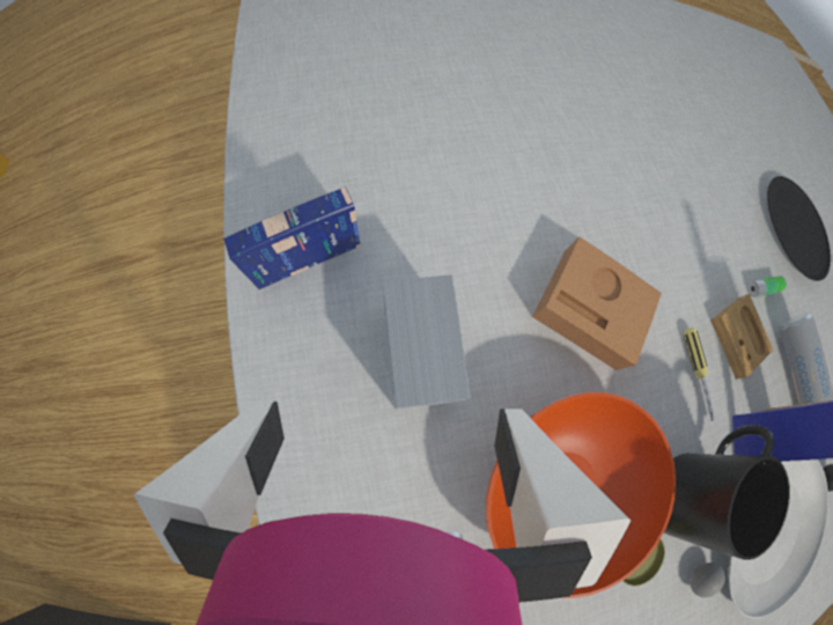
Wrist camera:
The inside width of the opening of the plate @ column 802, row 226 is 17.0cm.
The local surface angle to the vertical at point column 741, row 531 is 0 deg.
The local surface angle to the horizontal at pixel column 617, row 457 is 38 deg.
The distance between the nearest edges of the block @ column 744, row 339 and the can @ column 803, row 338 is 3.7cm.
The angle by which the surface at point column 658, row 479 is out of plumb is 19 deg.
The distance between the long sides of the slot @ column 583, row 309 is 1.0cm.
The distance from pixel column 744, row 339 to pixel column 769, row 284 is 10.1cm.
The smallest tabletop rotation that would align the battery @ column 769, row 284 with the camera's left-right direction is 9 deg.
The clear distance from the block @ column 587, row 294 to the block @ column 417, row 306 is 8.4cm.
